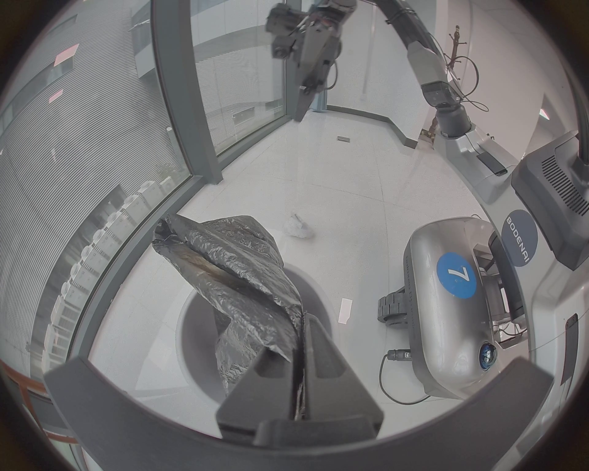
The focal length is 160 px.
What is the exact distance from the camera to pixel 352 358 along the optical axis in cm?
33.9

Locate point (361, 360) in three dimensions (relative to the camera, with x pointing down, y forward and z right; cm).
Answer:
(32.3, 33.3, 17.4)

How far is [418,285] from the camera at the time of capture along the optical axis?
0.247 metres

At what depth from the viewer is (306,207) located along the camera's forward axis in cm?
67.6

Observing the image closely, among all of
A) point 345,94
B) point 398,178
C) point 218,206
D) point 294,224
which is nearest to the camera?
point 294,224

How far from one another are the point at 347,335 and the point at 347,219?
17.06 inches

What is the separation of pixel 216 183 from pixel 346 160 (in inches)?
32.24

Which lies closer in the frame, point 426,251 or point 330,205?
point 426,251

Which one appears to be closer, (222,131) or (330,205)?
(330,205)

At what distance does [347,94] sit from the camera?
192.3 cm

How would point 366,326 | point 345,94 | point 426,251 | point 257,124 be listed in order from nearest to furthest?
1. point 426,251
2. point 366,326
3. point 257,124
4. point 345,94

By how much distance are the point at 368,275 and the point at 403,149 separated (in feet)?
4.807

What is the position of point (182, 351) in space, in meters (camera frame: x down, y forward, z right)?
(0.156, 0.160, -0.153)

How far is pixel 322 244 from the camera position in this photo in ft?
1.833

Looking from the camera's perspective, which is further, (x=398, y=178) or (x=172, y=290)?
(x=398, y=178)

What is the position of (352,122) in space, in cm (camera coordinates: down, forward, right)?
(-149.2, 173.0, 74.3)

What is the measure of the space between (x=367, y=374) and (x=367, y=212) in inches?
23.67

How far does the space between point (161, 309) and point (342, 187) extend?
90.9 cm

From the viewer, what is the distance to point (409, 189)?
0.802 metres

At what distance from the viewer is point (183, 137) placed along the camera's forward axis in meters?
0.586

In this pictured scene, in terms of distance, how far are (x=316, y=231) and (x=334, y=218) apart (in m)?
0.106

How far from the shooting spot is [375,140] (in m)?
1.316

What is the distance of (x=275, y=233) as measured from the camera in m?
0.593
